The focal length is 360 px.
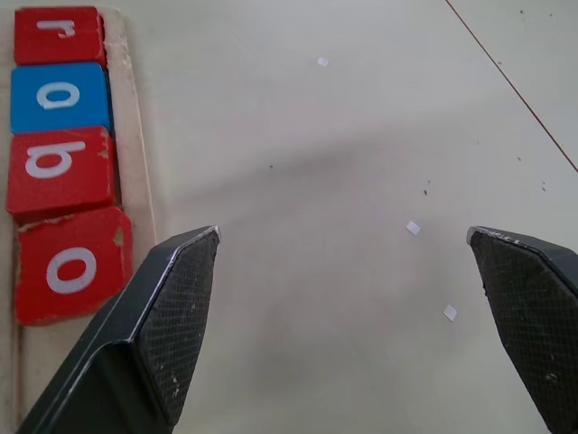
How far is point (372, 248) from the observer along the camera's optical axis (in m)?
0.14

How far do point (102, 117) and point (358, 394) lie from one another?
0.13 metres

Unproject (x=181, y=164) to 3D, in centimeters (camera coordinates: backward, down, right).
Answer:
(-13.9, -2.0, -4.0)

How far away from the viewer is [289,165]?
0.15 meters

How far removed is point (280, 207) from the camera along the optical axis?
14.0 cm

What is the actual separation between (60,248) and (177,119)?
0.07 m

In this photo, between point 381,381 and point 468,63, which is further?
point 468,63

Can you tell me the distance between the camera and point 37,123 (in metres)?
0.12

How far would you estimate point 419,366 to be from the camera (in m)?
0.12

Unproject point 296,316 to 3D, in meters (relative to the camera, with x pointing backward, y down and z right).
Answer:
(-0.122, 0.034, 0.004)

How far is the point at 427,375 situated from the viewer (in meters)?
0.12

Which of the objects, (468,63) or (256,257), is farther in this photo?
(468,63)

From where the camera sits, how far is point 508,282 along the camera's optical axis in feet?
0.27

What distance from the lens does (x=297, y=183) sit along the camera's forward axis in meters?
0.15

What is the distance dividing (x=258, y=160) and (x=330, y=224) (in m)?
0.04

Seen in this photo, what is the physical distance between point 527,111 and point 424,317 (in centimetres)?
13.6

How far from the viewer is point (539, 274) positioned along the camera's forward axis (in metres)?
0.07

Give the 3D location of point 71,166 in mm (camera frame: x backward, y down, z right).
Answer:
(-117, -16, -70)

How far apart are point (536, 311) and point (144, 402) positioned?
0.260ft
